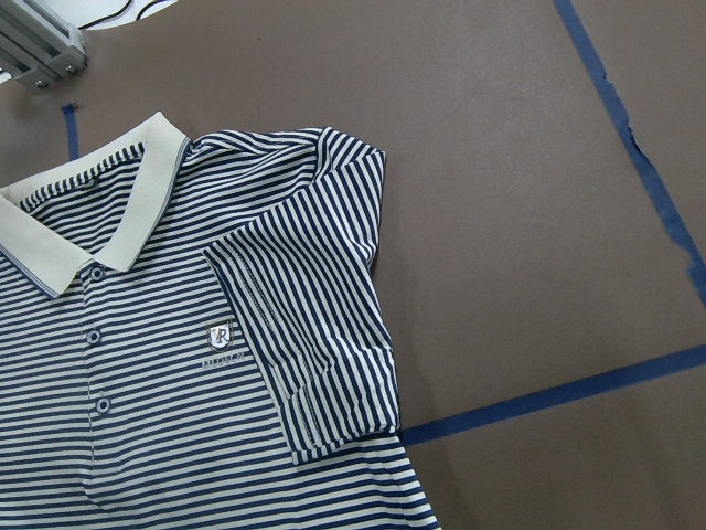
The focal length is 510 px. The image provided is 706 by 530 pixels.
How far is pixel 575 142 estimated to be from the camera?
32.2 cm

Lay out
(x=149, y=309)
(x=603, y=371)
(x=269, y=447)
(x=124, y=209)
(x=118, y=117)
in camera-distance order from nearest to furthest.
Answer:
(x=603, y=371) < (x=269, y=447) < (x=149, y=309) < (x=124, y=209) < (x=118, y=117)

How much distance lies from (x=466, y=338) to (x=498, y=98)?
163 millimetres

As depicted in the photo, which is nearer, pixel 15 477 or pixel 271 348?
pixel 271 348

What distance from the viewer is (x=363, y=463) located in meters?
0.30

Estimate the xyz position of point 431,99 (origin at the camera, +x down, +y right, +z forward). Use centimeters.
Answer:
(-11.5, 5.4, 35.9)

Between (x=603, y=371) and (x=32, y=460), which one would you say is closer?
(x=603, y=371)

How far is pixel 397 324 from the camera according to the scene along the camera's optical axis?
32.4cm

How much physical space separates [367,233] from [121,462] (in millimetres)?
226

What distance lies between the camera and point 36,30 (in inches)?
16.21

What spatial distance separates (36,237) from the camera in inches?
16.24

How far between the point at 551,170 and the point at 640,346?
4.60 inches

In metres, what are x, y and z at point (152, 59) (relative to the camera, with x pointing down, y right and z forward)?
(-0.178, -0.176, 0.445)

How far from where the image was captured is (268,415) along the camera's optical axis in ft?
1.08

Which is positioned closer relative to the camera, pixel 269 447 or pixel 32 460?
pixel 269 447

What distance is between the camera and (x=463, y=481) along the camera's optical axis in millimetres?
289

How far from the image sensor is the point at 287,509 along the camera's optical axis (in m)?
0.31

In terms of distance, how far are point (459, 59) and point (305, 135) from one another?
0.12 meters

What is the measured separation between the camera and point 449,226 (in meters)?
0.33

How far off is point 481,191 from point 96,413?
307mm

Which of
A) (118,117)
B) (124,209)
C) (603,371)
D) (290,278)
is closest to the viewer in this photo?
(603,371)

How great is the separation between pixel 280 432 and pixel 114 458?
0.399 ft

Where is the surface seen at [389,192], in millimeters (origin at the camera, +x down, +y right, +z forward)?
(-48, 24, 349)
